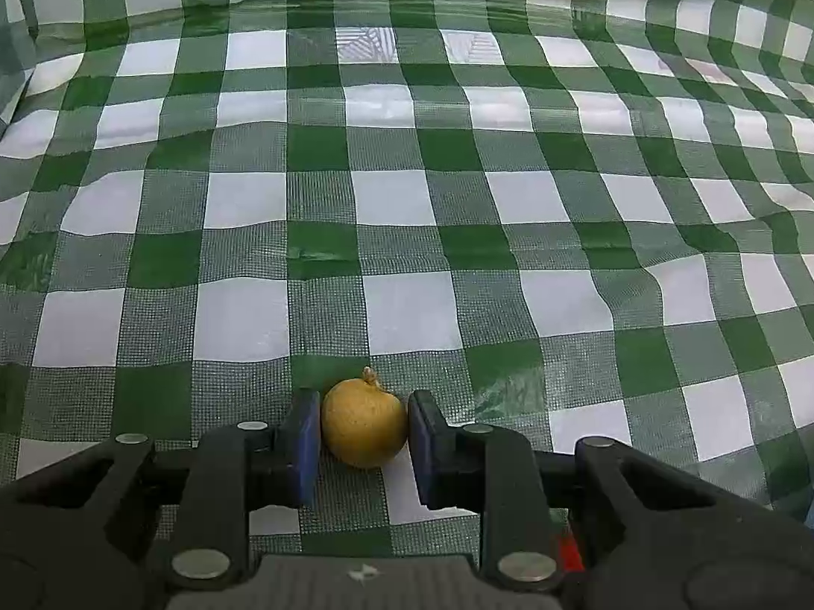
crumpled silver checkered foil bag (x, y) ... not in this picture
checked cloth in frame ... yes
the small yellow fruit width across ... 0.025 m
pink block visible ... no
